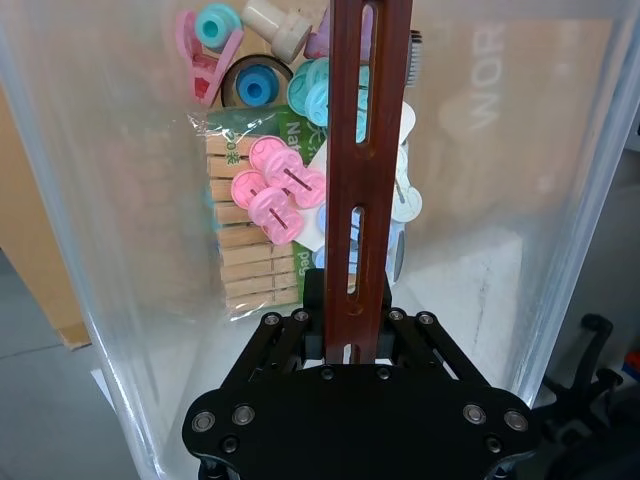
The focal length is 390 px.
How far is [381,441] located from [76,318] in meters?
0.40

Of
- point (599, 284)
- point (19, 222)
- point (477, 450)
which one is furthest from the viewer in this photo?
point (599, 284)

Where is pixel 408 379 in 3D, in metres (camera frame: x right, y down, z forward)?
(0.028, 0.043, 0.120)

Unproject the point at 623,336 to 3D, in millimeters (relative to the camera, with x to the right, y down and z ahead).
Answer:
(1201, 379, 1528)

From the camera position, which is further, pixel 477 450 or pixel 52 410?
pixel 52 410

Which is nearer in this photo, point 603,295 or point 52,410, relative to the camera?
point 52,410

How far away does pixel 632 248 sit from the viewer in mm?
1318

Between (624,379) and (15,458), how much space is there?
2150mm

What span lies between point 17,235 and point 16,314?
0.72m

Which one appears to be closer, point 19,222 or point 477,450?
point 477,450

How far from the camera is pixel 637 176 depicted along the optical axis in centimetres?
118.2

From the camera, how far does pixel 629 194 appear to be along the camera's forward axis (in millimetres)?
1207

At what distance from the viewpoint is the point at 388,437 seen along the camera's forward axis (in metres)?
0.10

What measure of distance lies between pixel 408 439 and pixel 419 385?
19mm

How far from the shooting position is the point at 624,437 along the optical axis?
1080 millimetres

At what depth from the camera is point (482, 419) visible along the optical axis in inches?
4.23

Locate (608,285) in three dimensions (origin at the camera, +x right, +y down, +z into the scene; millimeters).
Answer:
(1029, 160, 1376)

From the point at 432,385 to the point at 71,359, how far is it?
110.4 centimetres

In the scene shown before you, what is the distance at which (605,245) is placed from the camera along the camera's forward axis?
1283 mm

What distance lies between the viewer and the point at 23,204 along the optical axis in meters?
0.34

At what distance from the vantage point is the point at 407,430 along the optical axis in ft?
0.34

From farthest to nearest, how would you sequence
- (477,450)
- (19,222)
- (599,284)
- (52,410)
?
(599,284)
(52,410)
(19,222)
(477,450)
